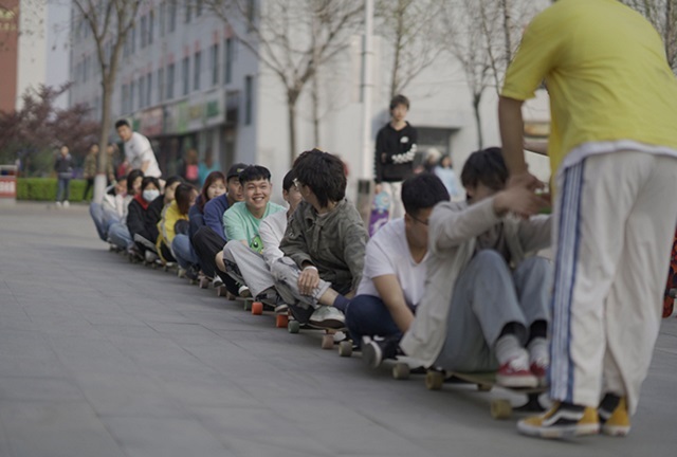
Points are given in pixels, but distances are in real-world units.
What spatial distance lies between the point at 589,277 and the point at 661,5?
11.8 meters

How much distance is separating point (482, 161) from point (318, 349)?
8.66 ft

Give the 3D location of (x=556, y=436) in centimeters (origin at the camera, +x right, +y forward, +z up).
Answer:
(91, 562, -87)

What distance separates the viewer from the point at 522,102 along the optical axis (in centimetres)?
583

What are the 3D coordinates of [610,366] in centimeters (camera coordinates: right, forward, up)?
(116, 574, -59)

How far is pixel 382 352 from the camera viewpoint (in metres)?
7.17

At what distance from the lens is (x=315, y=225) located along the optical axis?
877 cm

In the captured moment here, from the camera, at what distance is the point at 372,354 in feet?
23.5

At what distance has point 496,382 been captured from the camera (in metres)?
6.10

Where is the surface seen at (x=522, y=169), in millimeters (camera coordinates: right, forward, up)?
(799, 5871, 256)

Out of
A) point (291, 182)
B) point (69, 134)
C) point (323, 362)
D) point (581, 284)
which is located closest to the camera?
point (581, 284)

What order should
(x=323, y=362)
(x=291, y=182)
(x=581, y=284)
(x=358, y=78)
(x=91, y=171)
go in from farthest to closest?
(x=91, y=171) > (x=358, y=78) > (x=291, y=182) > (x=323, y=362) > (x=581, y=284)

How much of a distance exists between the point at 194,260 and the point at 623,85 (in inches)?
341

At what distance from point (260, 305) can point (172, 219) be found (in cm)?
468

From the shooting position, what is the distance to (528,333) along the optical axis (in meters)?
6.14

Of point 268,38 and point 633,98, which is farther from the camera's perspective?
point 268,38

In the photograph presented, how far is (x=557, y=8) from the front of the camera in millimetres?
5812

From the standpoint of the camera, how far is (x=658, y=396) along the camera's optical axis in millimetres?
7223

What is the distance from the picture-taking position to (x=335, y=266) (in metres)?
8.93

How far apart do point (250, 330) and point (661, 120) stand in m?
4.59

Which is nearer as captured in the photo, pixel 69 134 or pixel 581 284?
pixel 581 284

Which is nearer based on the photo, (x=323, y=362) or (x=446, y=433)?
(x=446, y=433)

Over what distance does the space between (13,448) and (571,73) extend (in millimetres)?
2760
